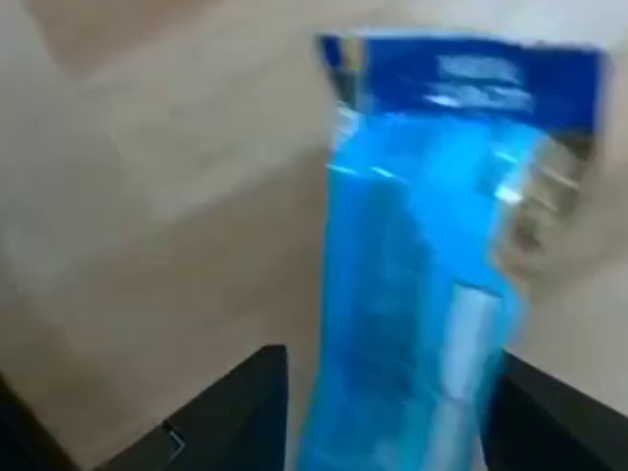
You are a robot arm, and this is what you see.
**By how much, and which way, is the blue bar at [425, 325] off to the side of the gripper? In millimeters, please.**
right by 5

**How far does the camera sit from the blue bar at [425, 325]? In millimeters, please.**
91

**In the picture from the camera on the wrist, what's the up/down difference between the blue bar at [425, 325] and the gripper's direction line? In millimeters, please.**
up by 16

